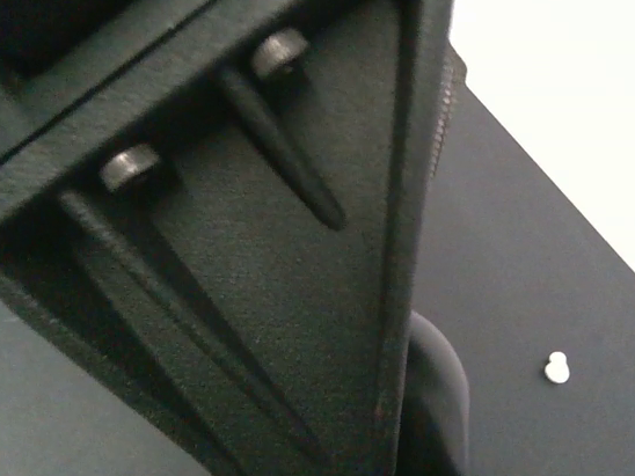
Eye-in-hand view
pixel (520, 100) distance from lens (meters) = 0.665
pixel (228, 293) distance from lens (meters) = 0.065
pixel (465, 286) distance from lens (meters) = 0.472
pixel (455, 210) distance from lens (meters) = 0.531
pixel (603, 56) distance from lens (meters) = 0.574
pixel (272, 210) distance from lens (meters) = 0.063
